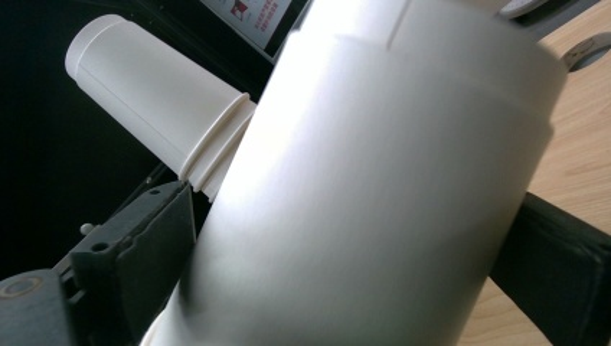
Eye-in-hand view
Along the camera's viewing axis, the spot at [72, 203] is 46.5in out.
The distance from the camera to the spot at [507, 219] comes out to 2.7in.
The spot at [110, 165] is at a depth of 50.3in.
